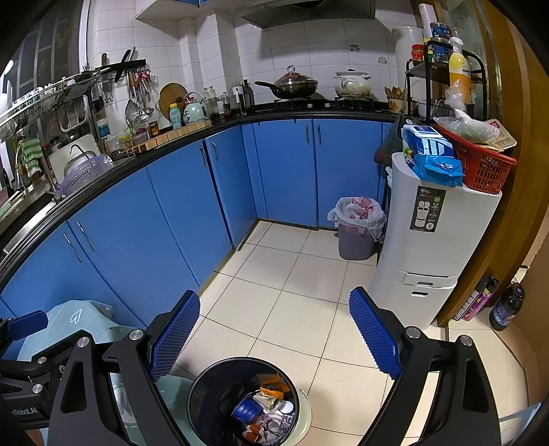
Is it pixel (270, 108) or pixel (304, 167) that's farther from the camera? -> pixel (270, 108)
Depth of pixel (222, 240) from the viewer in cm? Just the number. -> 121.0
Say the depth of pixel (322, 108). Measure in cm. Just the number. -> 102.1
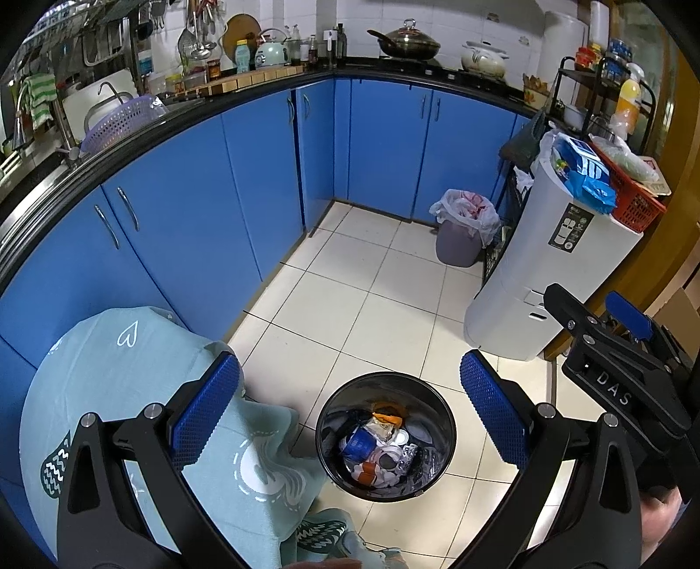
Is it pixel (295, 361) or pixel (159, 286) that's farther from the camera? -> pixel (295, 361)
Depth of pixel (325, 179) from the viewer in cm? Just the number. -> 130.5
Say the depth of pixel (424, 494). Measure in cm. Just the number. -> 61.0
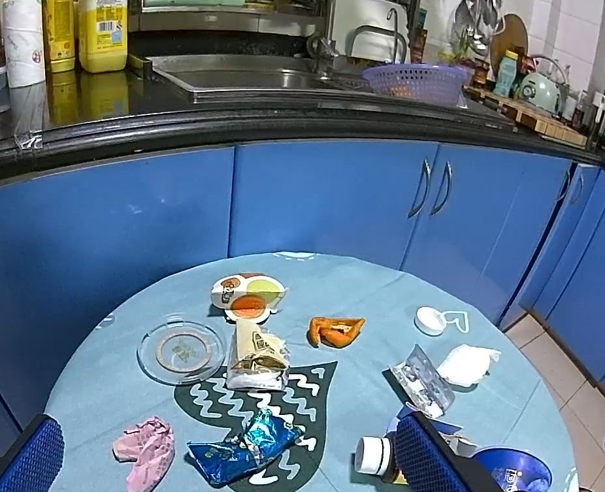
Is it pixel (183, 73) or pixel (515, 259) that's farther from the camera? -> pixel (515, 259)
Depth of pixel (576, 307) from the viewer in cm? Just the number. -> 137.8
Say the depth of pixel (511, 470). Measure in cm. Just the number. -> 23.8
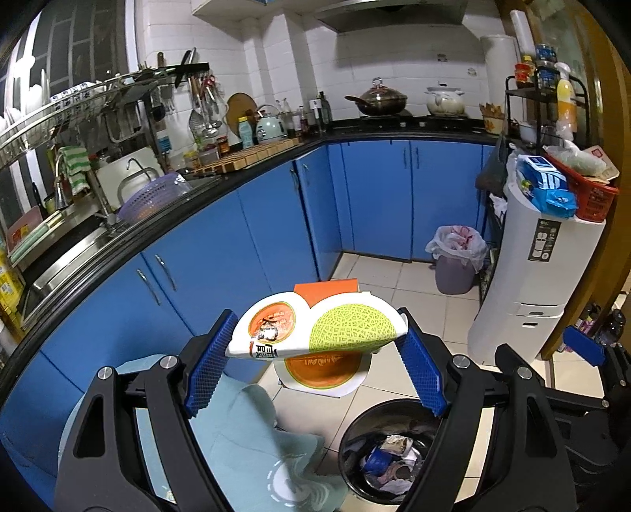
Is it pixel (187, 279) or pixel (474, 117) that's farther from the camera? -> pixel (474, 117)
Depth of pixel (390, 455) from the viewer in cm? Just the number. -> 41.7
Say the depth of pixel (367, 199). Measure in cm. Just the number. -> 131.5
